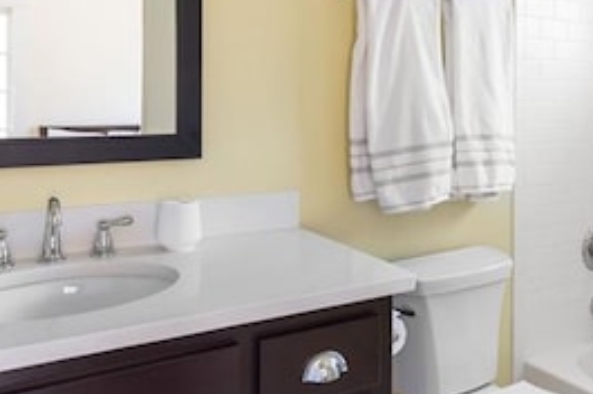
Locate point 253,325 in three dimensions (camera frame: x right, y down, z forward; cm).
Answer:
(-7, 22, 116)

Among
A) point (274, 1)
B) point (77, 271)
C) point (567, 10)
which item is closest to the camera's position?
point (77, 271)

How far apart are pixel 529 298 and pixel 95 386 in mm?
1599

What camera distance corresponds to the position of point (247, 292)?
121 centimetres

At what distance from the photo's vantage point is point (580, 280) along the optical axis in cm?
229

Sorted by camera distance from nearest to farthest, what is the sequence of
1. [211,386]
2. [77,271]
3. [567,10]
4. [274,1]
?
1. [211,386]
2. [77,271]
3. [274,1]
4. [567,10]

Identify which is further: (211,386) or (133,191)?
(133,191)

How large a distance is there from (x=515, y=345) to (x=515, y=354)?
31 mm

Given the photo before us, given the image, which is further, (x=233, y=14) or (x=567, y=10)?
(x=567, y=10)

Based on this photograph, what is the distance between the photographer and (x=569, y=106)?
2.20 m

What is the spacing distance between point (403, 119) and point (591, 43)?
99cm

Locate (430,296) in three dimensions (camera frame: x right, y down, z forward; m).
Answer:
(0.37, 0.26, 1.71)

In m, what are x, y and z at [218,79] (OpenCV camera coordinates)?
(-0.20, -0.31, 1.66)

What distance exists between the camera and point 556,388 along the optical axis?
2.06m

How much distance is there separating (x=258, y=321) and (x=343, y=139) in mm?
800

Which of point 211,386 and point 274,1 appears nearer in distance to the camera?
point 211,386

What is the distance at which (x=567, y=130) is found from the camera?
2.21 metres

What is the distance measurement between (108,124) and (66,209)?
22cm

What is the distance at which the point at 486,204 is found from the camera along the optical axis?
2.08 meters

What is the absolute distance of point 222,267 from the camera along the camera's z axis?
4.57 feet

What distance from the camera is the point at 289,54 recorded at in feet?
5.68

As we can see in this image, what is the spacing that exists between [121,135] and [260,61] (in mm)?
403

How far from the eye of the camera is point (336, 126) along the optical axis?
1.82 m
